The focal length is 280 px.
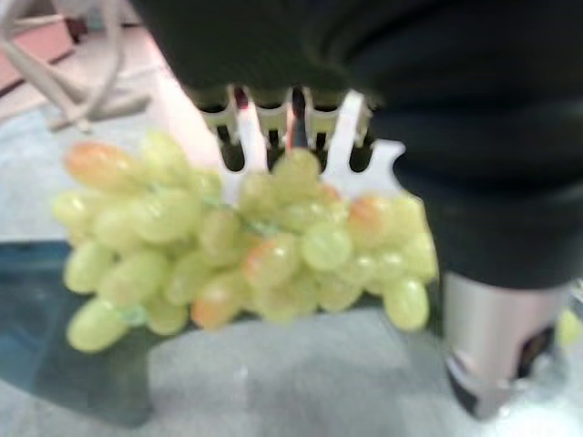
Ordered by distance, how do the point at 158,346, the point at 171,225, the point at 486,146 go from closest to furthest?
the point at 486,146 < the point at 171,225 < the point at 158,346

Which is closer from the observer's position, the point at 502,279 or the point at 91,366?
the point at 502,279

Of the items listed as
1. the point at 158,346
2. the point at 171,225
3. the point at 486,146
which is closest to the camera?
the point at 486,146

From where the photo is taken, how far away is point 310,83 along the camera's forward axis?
7.4 centimetres

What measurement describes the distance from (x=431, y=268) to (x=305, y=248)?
6.6 centimetres

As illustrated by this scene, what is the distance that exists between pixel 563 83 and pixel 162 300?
0.14 meters

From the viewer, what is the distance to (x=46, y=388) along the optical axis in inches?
5.34

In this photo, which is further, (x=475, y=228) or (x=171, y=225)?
(x=171, y=225)

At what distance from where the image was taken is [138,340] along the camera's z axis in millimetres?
145

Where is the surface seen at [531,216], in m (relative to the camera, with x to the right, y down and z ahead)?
(0.035, -0.003, 0.043)

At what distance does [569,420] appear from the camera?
12.0 cm

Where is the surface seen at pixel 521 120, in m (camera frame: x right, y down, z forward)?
(0.033, -0.017, 0.042)

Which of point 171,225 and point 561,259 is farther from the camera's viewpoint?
point 171,225

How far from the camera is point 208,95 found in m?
0.09

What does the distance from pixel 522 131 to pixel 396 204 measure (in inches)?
3.31

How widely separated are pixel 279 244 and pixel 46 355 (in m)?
0.14

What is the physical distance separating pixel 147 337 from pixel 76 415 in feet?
0.14

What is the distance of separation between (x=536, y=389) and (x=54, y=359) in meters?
0.24

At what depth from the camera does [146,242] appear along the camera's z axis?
0.12 metres

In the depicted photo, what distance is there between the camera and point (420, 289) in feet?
0.44

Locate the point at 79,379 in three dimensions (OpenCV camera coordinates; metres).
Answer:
(-0.108, 0.071, 0.136)

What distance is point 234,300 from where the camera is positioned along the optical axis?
0.12 metres

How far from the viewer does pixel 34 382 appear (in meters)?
0.14
